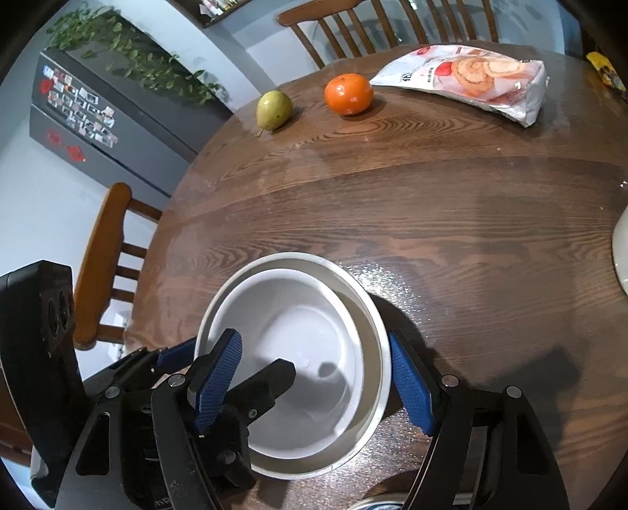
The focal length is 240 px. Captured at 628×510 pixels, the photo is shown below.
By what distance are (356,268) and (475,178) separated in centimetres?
13.0

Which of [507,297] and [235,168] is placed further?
[235,168]

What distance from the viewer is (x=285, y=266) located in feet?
0.50

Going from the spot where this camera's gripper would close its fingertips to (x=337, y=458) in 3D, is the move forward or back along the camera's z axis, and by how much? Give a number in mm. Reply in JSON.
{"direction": "back", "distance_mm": 32}

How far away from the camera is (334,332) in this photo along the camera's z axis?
160mm

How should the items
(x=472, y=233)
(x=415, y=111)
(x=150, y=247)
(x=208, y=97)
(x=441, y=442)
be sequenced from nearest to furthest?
(x=441, y=442) < (x=472, y=233) < (x=415, y=111) < (x=150, y=247) < (x=208, y=97)

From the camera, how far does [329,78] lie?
33.4cm

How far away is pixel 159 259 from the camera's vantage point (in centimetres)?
38.0

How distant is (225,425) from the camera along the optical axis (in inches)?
2.90

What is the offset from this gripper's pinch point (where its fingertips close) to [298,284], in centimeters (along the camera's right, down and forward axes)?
(-1.0, -2.7, 1.9)

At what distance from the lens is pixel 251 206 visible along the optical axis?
285mm

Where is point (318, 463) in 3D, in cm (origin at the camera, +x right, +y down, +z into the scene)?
(0.4, 10.7, 10.1)

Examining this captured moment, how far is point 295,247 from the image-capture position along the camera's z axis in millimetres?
226

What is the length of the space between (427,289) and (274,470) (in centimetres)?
15.3

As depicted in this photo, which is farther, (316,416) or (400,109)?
(400,109)

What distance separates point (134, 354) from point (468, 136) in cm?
35.0

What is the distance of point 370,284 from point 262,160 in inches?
9.54

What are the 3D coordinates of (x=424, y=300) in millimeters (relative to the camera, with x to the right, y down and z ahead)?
(78, 22, 153)

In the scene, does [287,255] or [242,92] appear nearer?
[287,255]

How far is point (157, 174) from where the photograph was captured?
3.485 ft

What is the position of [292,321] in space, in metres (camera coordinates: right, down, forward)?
(-0.014, 0.039, 0.175)

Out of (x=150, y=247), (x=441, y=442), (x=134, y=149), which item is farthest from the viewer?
(x=134, y=149)

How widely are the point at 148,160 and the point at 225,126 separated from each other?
832mm

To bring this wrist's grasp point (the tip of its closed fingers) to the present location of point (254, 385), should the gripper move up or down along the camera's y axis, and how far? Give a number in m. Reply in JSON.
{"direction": "down", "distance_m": 0.018}

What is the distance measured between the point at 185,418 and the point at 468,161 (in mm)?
256

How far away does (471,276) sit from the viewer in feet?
0.46

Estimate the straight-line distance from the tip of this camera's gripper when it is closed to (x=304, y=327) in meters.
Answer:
0.04
